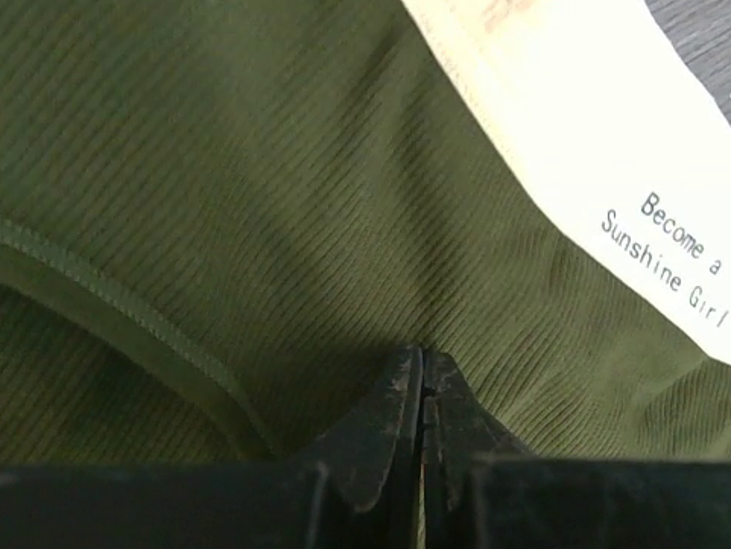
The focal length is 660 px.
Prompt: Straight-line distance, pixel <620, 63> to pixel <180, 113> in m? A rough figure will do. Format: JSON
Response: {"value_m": 0.10}

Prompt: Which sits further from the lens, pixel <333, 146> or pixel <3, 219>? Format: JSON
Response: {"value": "pixel <333, 146>"}

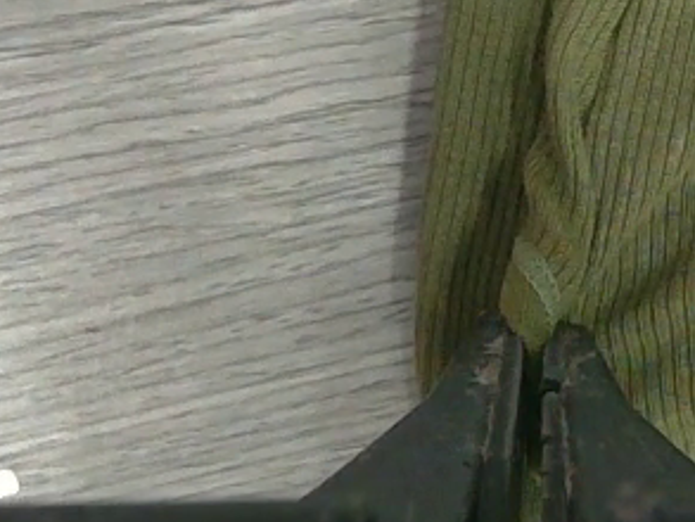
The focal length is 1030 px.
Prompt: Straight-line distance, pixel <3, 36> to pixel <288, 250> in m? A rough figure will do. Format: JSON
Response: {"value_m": 0.05}

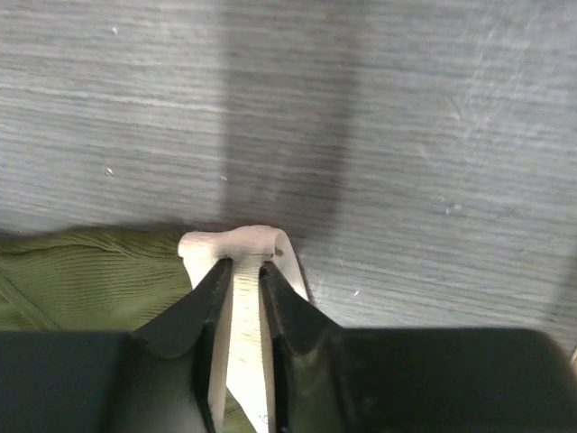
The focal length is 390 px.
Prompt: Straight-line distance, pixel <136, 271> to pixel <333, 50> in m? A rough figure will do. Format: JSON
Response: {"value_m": 0.12}

